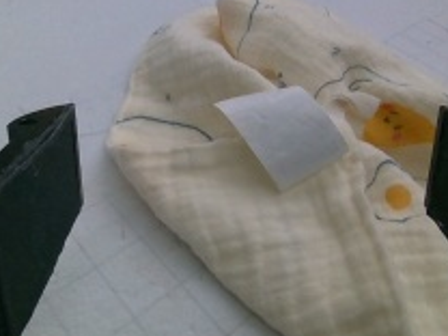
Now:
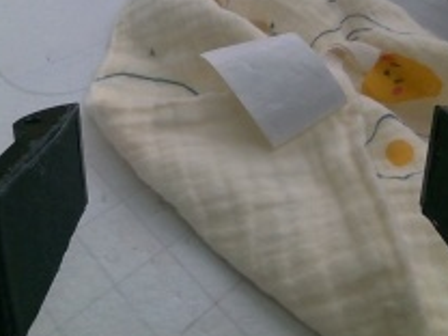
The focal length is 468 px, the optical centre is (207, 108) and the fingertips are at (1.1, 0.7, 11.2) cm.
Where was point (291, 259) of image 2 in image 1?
[297, 296]
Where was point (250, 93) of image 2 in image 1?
[260, 141]
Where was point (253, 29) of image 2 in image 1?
[262, 80]
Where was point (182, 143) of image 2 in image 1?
[196, 185]
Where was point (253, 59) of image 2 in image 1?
[262, 109]
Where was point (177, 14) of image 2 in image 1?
[192, 63]
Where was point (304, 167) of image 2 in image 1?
[309, 210]
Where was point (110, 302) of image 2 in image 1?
[130, 334]
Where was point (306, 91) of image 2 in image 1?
[311, 140]
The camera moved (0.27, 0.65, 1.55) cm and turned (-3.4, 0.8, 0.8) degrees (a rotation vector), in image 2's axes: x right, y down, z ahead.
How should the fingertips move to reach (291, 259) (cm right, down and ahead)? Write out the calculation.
In image 1: (297, 296)
Lens distortion: small
With the camera's turn undone = (297, 296) rotated by (3.4, -0.8, -0.8) degrees = (291, 263)
Disparity in y = 263 - 259 = 4 px, too small to triangulate
Estimated depth: about 14.1 cm
Right of the camera = (x - centre x) * depth / focal length = (291 - 207) * 14.1 / 468 = 2.5 cm
Down from the camera = (y - centre y) * depth / focal length = (259 - 108) * 14.1 / 468 = 4.5 cm
From the fingertips = (right, down, depth) - fingertips = (2.5, 4.5, 14.1) - (1.1, 0.7, 11.2) = (1.4, 3.8, 2.9) cm
If I closed now, would that point be between the fingertips? no
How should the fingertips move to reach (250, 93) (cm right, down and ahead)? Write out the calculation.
In image 1: (260, 141)
Lens distortion: small
With the camera's turn undone = (260, 141) rotated by (3.4, -0.8, -0.8) degrees = (254, 112)
Disparity in y = 112 - 93 = 19 px
Pixels from centre = 112 - 108 = 4 px
Depth = (focal length * move down - pixels from centre * move ahead) / disparity = (468 * 0.65 - 4 * 1.55) / 19 = (304.2 - 6.2) / 19 = 298 / 19 = 15.7 cm
Right of the camera = (x - centre x) * depth / focal length = (250 - 207) * 15.7 / 468 = 1.4 cm
Down from the camera = (y - centre y) * depth / focal length = (93 - 108) * 15.7 / 468 = -0.5 cm
From the fingertips = (right, down, depth) - fingertips = (1.4, -0.5, 15.7) - (1.1, 0.7, 11.2) = (0.3, -1.2, 4.5) cm
If I closed now, would that point be between the fingertips? no
